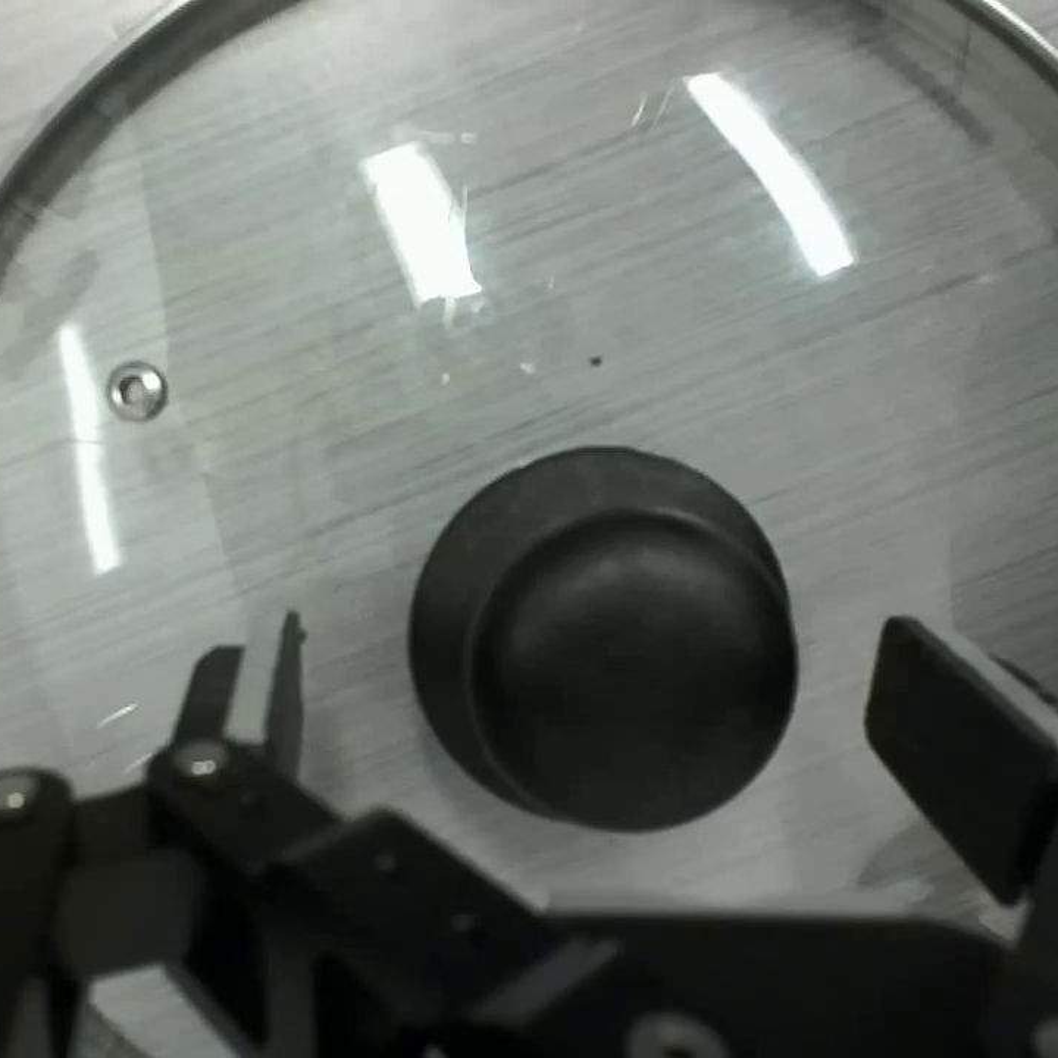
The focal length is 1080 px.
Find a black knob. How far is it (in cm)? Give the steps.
Pixel: (604, 641)
Opposite edges: (409, 639), (794, 639)
Apparent size = 794 - 409 = 385 px
True size ~ 6.0 cm
Depth = focal length * true size / apparent size = 1080 * 6.0 / 385 = 16.8 cm
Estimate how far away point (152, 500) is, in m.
0.208
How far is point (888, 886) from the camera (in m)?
0.217
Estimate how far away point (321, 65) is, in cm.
19.8
